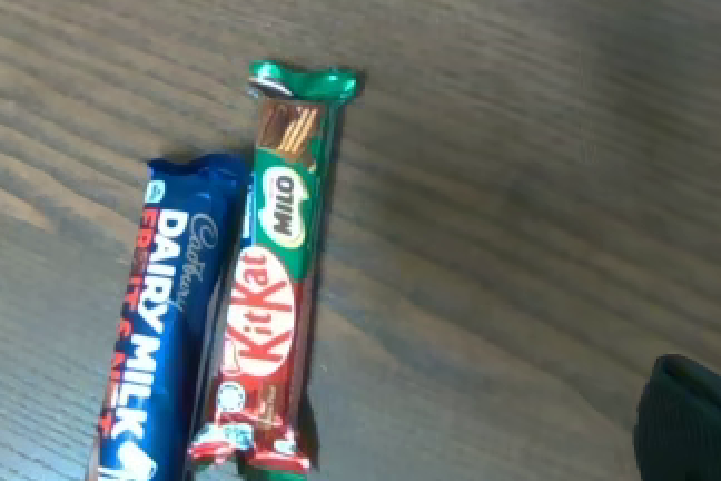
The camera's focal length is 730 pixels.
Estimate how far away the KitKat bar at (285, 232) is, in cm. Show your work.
True size ≈ 13.7 cm
Edge pixels: (246, 476), (312, 71)
Size in the image = √((312 − 246)² + (476 − 71)²) = 410 px
Distance = focal length × true size / size in the image = 730 × 13.7 / 410 = 24.4 cm
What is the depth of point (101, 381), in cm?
25.0
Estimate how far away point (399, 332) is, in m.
0.25
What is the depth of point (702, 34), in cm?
27.8
